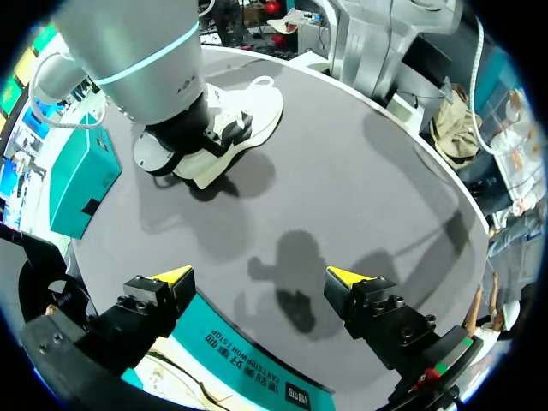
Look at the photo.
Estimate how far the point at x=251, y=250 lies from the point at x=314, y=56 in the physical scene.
46.6 inches
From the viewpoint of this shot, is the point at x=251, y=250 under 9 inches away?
No
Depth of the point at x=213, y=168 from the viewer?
13.0 inches
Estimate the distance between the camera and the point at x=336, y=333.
9.7 inches
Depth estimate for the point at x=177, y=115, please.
6.5 inches
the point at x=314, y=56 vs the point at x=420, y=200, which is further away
The point at x=314, y=56
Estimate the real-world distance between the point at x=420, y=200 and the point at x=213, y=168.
17.9 inches
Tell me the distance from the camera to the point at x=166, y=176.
14.6 inches
